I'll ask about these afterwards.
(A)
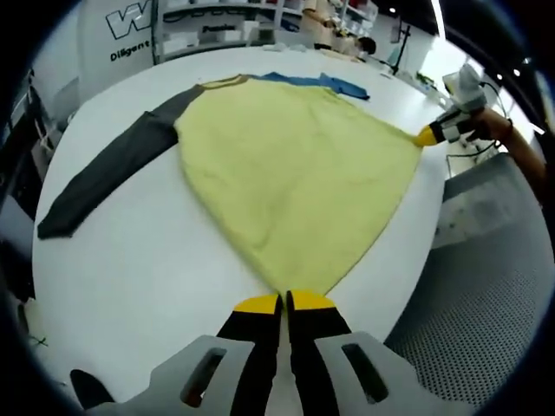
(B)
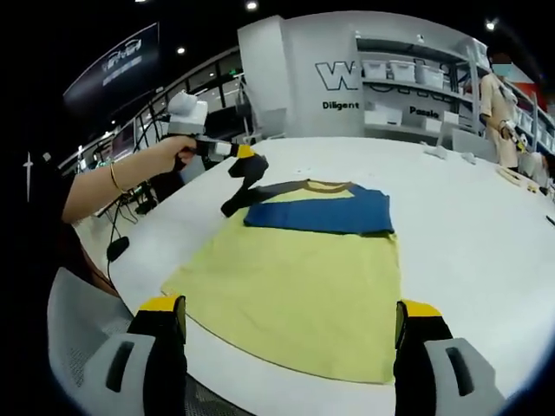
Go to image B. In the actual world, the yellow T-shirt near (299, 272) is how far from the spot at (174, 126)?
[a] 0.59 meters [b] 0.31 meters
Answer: b
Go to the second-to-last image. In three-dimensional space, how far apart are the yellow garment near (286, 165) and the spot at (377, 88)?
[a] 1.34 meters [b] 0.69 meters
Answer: b
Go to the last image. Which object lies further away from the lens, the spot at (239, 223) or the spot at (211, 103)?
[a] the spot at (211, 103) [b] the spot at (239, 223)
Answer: a
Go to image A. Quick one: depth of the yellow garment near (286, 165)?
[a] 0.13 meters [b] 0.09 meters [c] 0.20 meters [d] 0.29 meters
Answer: c
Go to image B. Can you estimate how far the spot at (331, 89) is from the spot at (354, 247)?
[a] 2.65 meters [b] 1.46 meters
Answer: a
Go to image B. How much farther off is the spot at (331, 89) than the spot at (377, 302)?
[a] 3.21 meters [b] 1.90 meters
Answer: b
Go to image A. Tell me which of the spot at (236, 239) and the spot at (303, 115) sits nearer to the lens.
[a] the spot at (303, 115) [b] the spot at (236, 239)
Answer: b
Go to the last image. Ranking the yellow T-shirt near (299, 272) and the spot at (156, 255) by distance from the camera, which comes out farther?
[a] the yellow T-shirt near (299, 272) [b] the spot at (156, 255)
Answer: b
